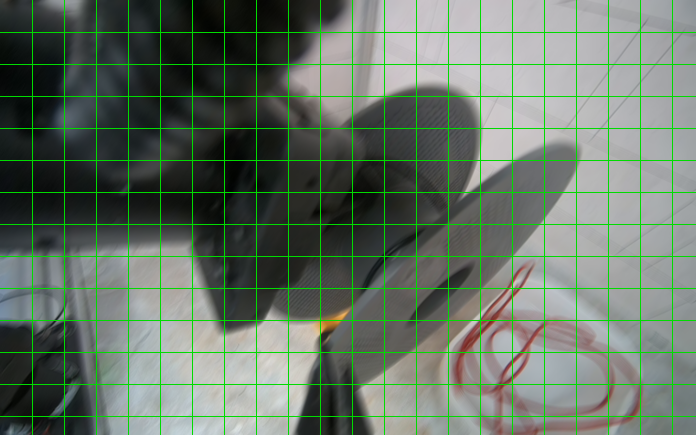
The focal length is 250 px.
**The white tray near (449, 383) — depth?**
~0.297 metres

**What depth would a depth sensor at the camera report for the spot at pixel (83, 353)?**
~0.331 metres

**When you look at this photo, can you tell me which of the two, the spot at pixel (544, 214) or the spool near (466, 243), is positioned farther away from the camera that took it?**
the spot at pixel (544, 214)

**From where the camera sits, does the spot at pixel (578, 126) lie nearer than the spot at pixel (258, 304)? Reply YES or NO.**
NO

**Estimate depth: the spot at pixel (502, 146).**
~0.528 metres

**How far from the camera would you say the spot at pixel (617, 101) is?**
~0.390 metres

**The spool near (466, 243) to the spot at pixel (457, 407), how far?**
~0.282 metres

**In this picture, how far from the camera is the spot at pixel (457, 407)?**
~0.297 metres

